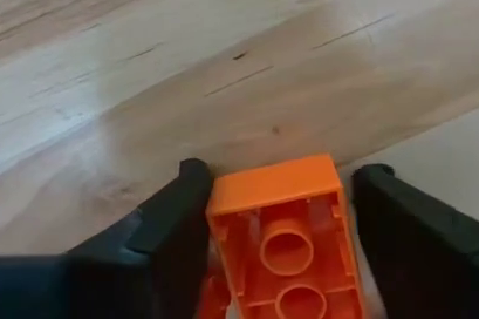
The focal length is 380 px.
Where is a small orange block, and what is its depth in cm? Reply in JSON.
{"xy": [278, 219], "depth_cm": 9.0}
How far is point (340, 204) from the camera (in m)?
0.087
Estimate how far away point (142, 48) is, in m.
0.099
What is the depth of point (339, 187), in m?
0.085
